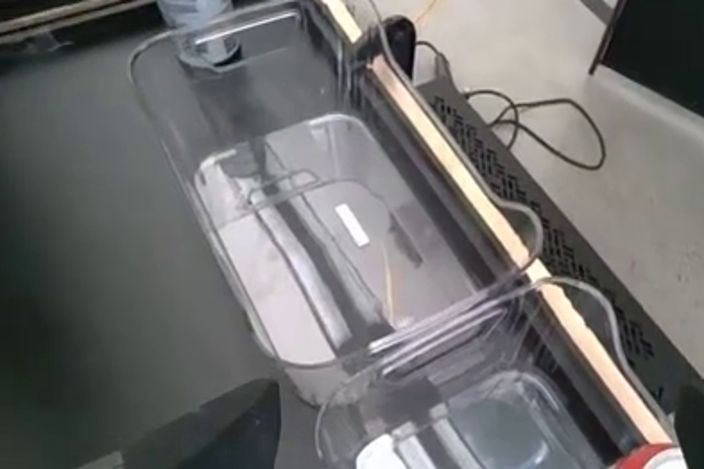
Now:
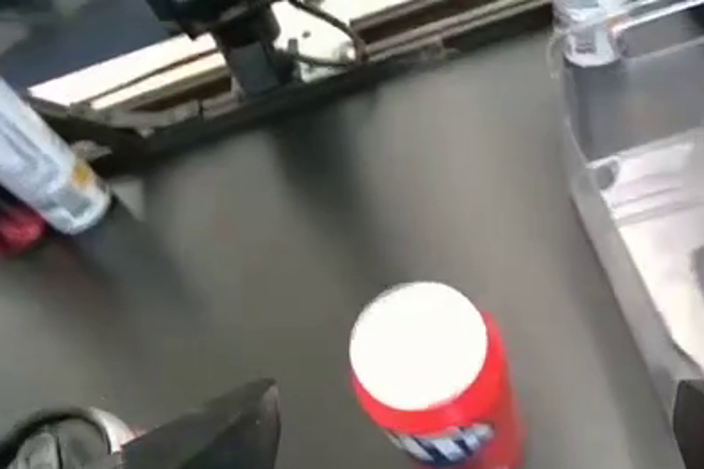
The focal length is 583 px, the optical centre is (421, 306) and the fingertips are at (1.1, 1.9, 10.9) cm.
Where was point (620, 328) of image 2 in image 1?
[237, 310]
